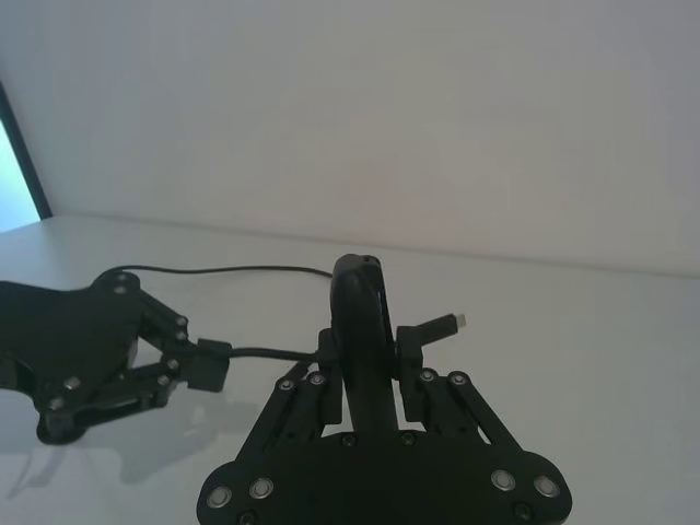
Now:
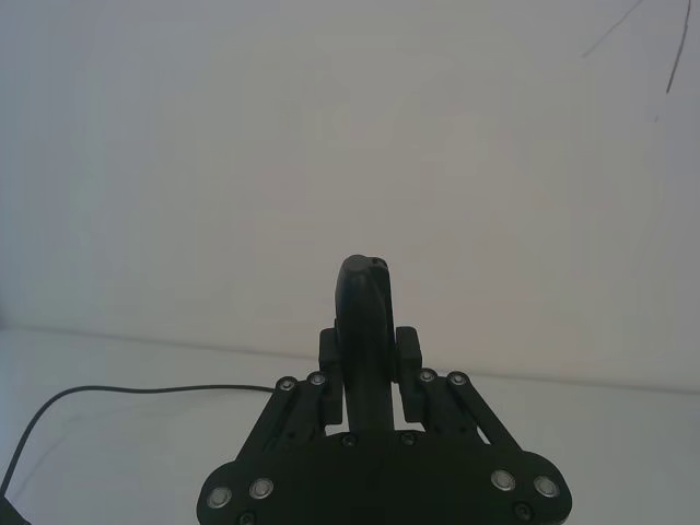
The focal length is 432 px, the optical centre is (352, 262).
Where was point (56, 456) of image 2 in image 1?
hidden
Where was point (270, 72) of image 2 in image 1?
out of view
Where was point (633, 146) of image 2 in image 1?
out of view
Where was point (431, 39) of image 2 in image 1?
out of view
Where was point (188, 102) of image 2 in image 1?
out of view
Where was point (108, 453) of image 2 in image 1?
hidden
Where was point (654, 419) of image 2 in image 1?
out of view
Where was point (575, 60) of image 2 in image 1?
out of view
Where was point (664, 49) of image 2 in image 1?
out of view
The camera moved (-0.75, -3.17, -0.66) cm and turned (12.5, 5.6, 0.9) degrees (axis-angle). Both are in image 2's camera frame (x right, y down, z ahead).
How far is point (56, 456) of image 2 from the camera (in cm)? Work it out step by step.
In image 1: hidden, so can't triangulate
Depth ≈ 36.4 cm
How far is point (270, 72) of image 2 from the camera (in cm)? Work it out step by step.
In image 1: out of view, so can't triangulate
Depth ≈ 45.8 cm
